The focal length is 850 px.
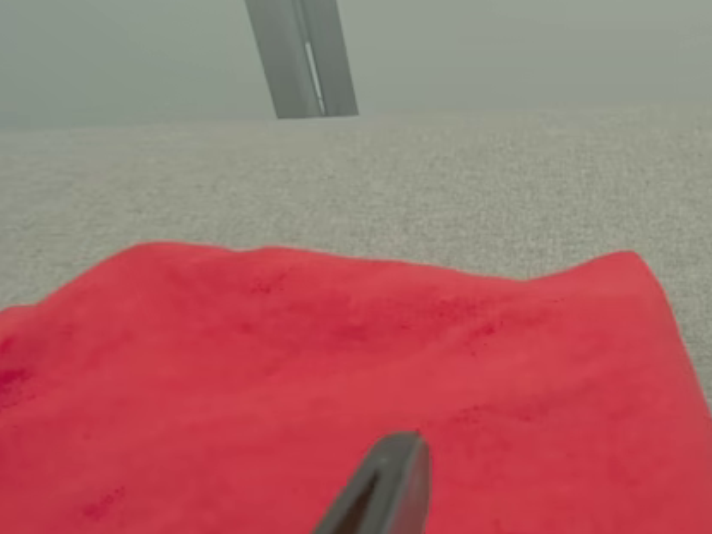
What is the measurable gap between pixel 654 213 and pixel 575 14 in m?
0.372

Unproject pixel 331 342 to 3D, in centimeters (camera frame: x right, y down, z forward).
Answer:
(-0.7, 2.3, 25.7)

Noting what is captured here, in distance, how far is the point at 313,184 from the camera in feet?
1.217

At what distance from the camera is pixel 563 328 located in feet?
0.791

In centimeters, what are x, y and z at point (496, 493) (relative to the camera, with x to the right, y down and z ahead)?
(3.3, 5.5, 20.0)

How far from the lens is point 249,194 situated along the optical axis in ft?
1.212

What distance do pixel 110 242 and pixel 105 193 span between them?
5.0 centimetres

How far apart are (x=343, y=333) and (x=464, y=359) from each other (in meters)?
0.037

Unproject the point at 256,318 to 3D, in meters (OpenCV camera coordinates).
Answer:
(-0.028, 0.016, 0.263)

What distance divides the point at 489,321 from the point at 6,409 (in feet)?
0.442

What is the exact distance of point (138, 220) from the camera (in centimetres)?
36.3

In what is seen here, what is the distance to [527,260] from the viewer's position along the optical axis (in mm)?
295

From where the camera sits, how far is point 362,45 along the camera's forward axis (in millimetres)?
694

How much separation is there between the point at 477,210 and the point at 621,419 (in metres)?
0.138

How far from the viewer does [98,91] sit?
75.5cm

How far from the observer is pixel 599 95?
0.670 meters

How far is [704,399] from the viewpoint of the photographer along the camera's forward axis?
0.731ft
